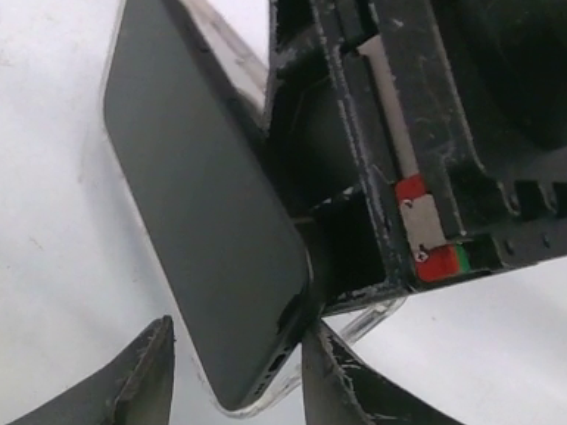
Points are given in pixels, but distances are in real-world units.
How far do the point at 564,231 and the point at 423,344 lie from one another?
143 mm

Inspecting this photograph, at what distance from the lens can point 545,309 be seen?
0.957 ft

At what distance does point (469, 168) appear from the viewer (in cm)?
10.3

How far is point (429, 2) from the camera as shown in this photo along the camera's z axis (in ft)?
0.35

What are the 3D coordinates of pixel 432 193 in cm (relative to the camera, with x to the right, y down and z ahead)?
(2.7, -0.3, 10.7)

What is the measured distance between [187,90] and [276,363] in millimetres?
87

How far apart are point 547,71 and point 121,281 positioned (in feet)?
0.62

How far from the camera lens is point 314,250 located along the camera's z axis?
0.14 meters

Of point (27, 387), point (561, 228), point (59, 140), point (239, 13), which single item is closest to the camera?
point (561, 228)

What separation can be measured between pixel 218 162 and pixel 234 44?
42 millimetres

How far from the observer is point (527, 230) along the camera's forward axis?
4.69 inches

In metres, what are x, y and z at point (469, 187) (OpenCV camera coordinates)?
(0.033, -0.004, 0.105)

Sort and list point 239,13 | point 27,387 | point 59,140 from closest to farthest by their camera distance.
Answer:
1. point 27,387
2. point 59,140
3. point 239,13

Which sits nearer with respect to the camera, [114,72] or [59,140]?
[114,72]

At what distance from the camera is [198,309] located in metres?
0.18

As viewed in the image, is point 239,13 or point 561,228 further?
point 239,13

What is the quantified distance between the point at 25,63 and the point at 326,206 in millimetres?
229

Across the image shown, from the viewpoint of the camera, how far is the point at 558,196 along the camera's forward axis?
13.1cm

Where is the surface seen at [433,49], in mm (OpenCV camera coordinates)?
(26, -29, 107)

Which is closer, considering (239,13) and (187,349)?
(187,349)

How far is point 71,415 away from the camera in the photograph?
8.1 cm

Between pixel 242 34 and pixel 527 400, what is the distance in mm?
248

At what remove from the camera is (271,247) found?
0.14 metres
